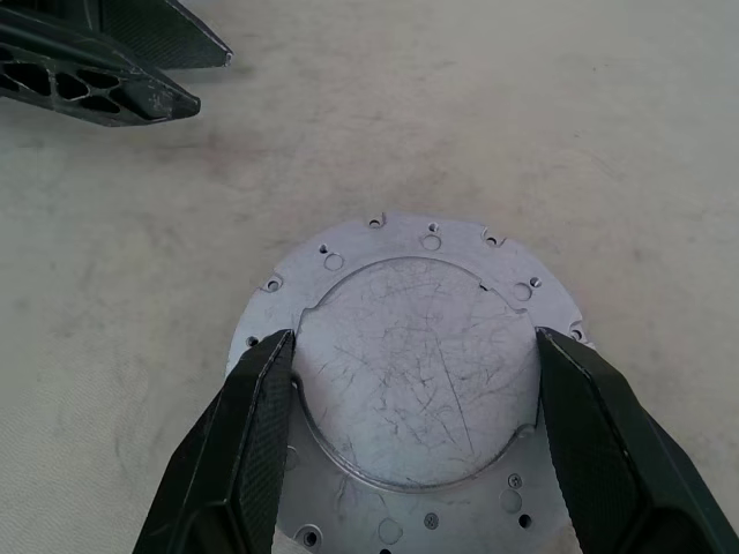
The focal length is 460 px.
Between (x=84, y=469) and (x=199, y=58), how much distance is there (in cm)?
15.5

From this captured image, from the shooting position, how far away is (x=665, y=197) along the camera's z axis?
16.7 centimetres

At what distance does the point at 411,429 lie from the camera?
0.093 metres

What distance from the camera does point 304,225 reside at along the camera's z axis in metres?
0.165

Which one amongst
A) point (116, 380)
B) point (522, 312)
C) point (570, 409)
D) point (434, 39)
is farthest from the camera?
point (434, 39)

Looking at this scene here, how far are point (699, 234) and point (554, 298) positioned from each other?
89 mm

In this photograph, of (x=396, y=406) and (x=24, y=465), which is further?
(x=24, y=465)

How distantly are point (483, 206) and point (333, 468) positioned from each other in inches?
4.37

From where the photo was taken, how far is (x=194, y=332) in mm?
145

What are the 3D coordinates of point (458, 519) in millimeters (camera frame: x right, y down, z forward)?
(19, 48, 88)

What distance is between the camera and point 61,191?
0.173 meters

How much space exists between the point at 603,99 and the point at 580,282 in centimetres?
9.2

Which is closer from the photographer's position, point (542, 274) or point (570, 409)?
point (570, 409)

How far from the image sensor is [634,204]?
0.166m

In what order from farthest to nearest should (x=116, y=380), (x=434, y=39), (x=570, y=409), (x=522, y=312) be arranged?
(x=434, y=39) → (x=116, y=380) → (x=522, y=312) → (x=570, y=409)

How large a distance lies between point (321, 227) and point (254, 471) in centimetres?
10.5

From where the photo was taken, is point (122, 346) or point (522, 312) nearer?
point (522, 312)

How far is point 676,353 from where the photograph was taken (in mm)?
138

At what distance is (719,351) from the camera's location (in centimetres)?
13.8

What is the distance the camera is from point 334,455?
0.094m

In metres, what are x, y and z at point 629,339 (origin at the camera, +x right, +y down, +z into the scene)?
(0.084, 0.020, 0.140)

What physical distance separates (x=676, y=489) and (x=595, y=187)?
0.437ft

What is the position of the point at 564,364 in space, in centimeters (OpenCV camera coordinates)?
(3.9, 1.7, 8.8)
